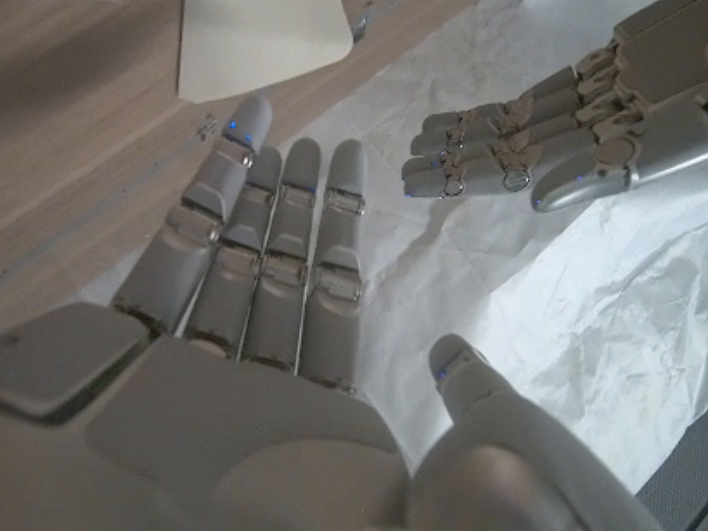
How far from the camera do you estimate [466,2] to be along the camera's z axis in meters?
0.66

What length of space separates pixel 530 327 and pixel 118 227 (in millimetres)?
612

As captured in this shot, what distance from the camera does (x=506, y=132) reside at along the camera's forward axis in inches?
9.88

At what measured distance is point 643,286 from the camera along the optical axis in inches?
29.98

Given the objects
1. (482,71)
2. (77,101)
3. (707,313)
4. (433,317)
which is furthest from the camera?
(707,313)

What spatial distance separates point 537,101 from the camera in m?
0.25

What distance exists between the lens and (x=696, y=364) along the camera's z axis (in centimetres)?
81.0

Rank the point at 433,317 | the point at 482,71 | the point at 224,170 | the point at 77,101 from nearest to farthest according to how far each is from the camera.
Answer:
1. the point at 224,170
2. the point at 77,101
3. the point at 433,317
4. the point at 482,71

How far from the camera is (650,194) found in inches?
28.17

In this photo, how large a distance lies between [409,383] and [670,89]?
45.1 cm

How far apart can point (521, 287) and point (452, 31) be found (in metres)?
0.41

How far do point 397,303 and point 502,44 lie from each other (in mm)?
455

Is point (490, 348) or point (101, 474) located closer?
point (101, 474)

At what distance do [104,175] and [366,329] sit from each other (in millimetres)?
412

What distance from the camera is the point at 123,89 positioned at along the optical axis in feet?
0.57

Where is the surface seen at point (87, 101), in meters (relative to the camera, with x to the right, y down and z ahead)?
(-0.123, -0.070, 0.162)

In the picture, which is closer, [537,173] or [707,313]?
[537,173]

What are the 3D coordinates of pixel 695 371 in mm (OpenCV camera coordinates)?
(611, 180, 809)

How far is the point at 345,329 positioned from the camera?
0.344 feet

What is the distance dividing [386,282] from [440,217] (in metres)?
0.13

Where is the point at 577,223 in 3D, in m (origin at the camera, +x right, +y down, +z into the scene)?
(0.337, -0.058, 0.660)

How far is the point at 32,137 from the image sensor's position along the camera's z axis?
0.501 feet
